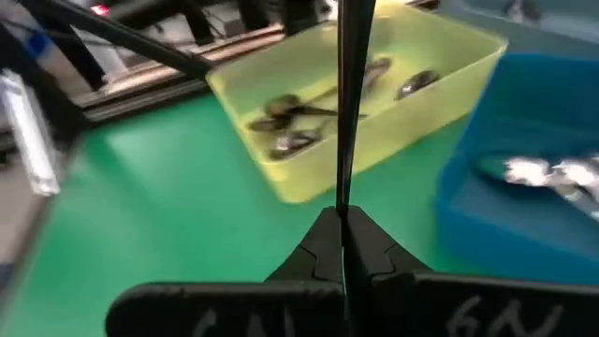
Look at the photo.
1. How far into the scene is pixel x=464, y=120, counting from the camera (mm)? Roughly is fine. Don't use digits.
Three hundred twenty-four millimetres.
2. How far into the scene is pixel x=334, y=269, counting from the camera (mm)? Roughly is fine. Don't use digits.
Sixty-three millimetres.
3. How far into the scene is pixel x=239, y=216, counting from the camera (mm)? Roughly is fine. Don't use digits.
Two hundred ninety-two millimetres.
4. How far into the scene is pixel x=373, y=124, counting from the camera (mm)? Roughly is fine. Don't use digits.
Two hundred seventy-five millimetres.
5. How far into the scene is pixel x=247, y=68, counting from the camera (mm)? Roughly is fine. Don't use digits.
Three hundred seventy-seven millimetres.
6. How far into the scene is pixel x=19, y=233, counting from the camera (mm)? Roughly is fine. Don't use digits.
Three hundred thirty-six millimetres.
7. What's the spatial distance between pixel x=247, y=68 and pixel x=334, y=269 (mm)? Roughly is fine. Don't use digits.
Three hundred fifty-four millimetres.
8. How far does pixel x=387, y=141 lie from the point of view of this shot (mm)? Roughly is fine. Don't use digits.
Two hundred ninety-seven millimetres.
